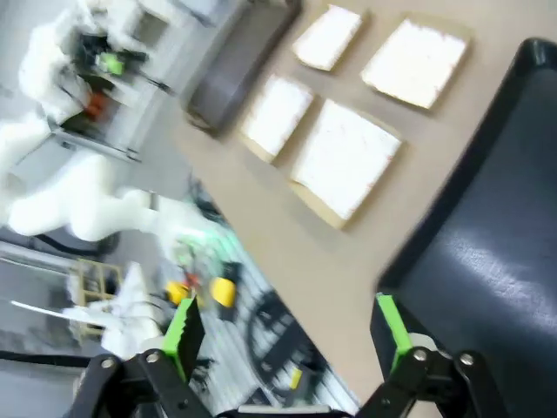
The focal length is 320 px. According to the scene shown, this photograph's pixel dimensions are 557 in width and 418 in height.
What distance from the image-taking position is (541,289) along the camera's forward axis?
22.4 cm

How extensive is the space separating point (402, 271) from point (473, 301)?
0.284 feet

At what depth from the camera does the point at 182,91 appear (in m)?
3.282

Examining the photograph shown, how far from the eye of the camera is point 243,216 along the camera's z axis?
1.869 feet

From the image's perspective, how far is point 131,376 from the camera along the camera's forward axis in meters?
0.085

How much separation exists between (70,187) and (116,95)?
355.2cm

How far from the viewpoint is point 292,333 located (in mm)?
592

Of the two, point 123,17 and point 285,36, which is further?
point 123,17

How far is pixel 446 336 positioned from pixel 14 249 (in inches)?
183.87

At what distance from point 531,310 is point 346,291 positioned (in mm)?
224

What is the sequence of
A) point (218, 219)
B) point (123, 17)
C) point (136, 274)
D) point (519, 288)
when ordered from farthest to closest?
point (123, 17) > point (136, 274) > point (218, 219) > point (519, 288)

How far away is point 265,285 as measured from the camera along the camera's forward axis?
2.254 ft

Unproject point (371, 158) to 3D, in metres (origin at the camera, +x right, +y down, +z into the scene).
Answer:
(0.118, -0.077, 0.405)

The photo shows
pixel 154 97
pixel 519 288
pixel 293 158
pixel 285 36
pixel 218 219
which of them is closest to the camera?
pixel 519 288

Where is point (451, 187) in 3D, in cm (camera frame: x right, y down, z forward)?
(17.8, -3.0, 30.2)

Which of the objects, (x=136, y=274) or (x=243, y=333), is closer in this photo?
(x=243, y=333)

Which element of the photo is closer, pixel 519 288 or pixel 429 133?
pixel 519 288

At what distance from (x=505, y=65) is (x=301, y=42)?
40.2 cm

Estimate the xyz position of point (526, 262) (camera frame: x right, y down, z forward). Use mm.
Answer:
(238, 45, 241)

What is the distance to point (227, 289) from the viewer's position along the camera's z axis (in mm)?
750

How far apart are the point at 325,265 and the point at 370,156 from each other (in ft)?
0.520

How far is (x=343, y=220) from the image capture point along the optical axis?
16.06 inches

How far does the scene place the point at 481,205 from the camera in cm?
29.0
